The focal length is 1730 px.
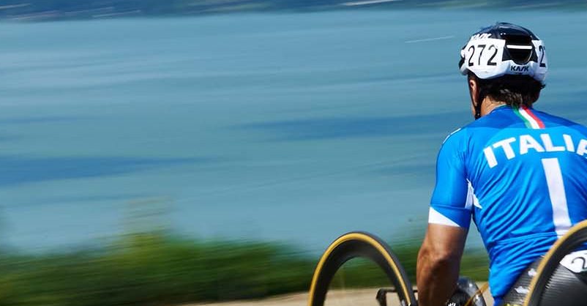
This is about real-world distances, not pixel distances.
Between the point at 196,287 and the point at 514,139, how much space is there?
20252mm

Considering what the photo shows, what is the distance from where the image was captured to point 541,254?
6122 millimetres

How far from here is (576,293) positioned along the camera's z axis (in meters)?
5.88

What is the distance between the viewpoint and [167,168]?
79.6 m

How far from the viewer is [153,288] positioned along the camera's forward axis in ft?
85.6

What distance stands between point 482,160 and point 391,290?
1.01 meters

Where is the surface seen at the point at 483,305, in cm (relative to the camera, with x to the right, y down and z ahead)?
(70, 56, 635)

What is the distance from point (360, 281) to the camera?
283 inches

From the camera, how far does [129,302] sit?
2599cm

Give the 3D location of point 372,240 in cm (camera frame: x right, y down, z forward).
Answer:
(32, 36, 704)

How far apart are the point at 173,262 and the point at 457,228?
20.6 meters

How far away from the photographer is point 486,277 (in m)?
22.5

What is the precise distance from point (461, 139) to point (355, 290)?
1.22m

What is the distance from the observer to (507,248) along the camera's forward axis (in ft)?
20.3

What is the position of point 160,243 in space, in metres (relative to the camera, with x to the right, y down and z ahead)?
(-2.09, 1.42, 27.14)

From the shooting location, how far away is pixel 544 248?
6114 mm

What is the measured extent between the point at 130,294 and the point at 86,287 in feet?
2.30

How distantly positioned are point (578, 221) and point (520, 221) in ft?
0.67
